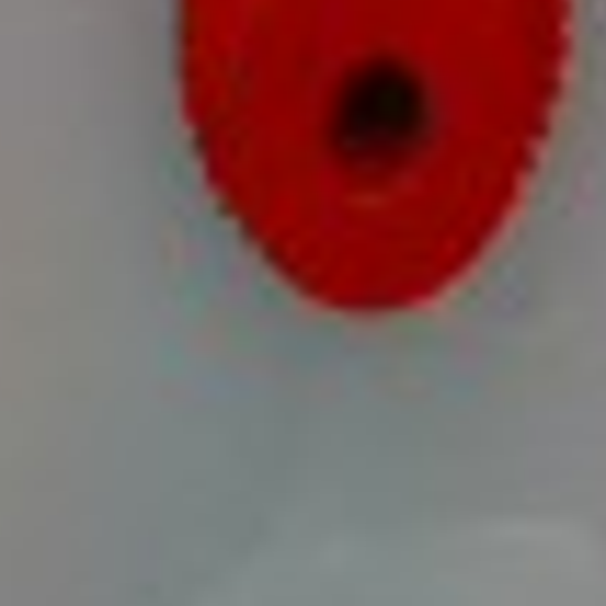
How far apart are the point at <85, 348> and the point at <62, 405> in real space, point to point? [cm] approximately 2.3 cm
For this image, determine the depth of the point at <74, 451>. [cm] approximately 30.3 cm
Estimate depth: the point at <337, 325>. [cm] approximately 30.7 cm
